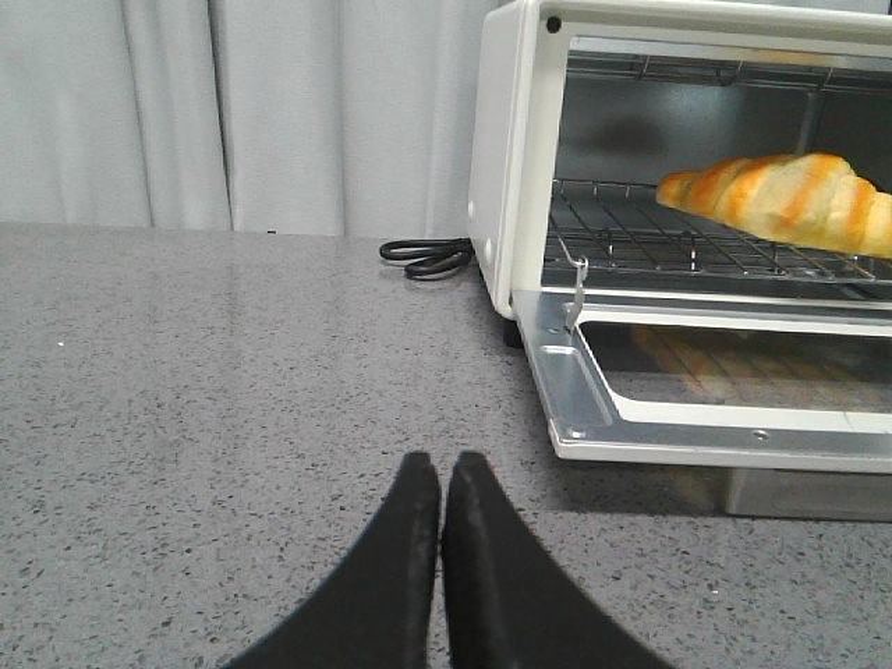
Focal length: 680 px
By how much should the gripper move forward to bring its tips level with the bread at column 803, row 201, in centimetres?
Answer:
About 28.8 centimetres.
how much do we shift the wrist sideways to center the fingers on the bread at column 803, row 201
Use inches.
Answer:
8.1 inches to the right.
